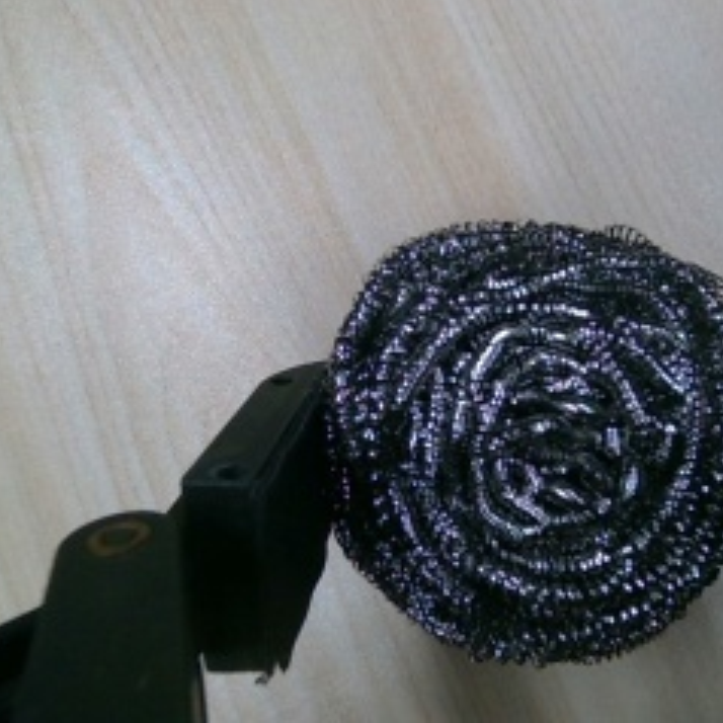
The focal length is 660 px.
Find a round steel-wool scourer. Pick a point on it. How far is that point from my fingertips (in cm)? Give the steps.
Where the fingertips would meet: at (509, 396), depth ≈ 11.2 cm
Round steel-wool scourer: at (545, 399), depth ≈ 7.3 cm
Forward = object depth - fingertip depth = 7.3 - 11.2 = -3.9 cm
Right of the fingertips ≈ 0.1 cm
Down from the fingertips ≈ -0.2 cm
Total distance = √(forward² + right² + down²) = √((-3.9)² + 0.1² + (-0.2)²) = 3.9 cm
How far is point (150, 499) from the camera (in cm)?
11.9
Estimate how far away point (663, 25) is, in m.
0.118
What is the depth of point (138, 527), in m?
0.066
